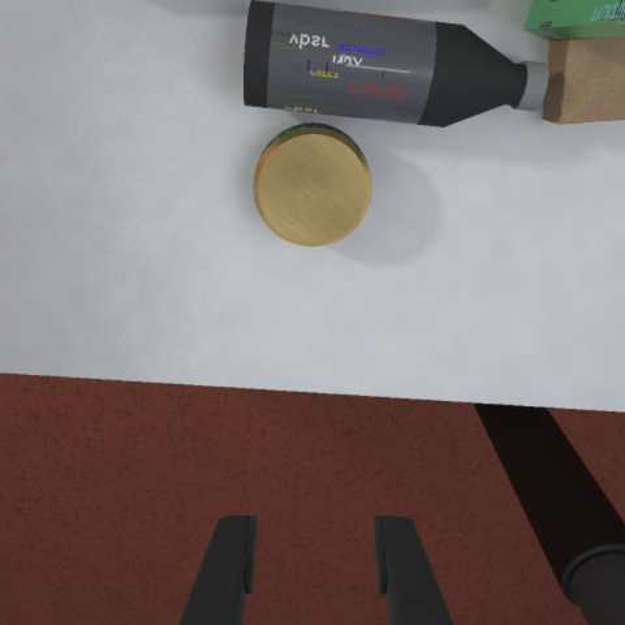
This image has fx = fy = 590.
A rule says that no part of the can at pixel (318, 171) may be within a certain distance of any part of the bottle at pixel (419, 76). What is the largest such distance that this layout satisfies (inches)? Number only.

0.4

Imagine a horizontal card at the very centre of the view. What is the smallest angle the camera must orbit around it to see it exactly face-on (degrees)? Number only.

24

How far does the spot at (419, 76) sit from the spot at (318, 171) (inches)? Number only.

3.6

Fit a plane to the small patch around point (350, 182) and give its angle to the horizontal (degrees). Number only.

0

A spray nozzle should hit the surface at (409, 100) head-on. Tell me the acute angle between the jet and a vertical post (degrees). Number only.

30

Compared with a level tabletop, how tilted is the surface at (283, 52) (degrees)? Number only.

7

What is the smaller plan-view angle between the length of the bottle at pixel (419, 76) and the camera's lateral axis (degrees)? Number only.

6

